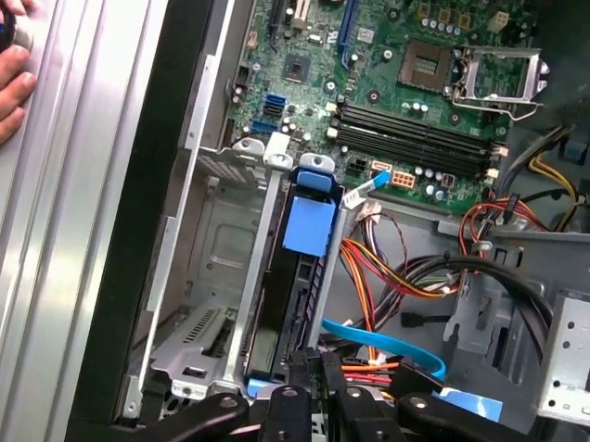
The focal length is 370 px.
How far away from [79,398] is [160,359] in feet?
0.128

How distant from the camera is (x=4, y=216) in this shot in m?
0.328

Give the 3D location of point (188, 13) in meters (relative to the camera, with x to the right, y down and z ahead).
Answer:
(-0.047, -0.092, 0.162)

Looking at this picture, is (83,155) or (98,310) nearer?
(98,310)

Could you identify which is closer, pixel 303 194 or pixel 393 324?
pixel 303 194

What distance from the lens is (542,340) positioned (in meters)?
0.214

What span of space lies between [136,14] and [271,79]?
14.0 cm

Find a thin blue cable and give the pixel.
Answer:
(387, 343)

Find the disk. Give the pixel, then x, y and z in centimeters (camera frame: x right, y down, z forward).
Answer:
(296,296), at (0.1, 3.8, 18.4)

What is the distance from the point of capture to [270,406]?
0.103 meters

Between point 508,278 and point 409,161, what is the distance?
0.124 meters

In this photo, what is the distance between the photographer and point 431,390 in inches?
4.95

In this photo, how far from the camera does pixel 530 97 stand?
30.3 centimetres

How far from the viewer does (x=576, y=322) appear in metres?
0.180

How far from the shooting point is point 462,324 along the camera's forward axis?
0.926ft

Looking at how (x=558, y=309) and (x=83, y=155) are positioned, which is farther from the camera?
(x=83, y=155)

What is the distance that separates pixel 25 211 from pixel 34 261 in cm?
4.6

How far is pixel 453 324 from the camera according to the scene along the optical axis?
0.925ft

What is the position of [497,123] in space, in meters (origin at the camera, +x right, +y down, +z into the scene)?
(0.181, -0.087, 0.326)
